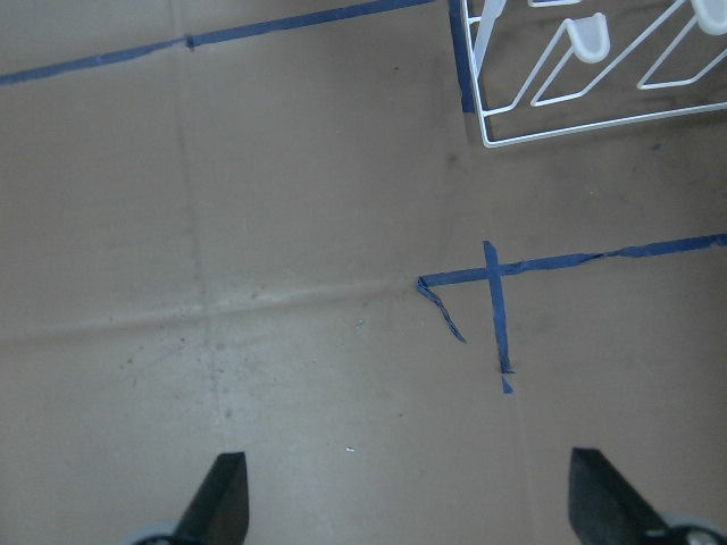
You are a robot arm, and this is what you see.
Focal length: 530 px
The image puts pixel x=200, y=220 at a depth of 47cm.
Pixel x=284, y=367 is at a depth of 46cm.
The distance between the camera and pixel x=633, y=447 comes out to 43cm.
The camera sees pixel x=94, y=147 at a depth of 48cm.
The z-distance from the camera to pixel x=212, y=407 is 47cm.
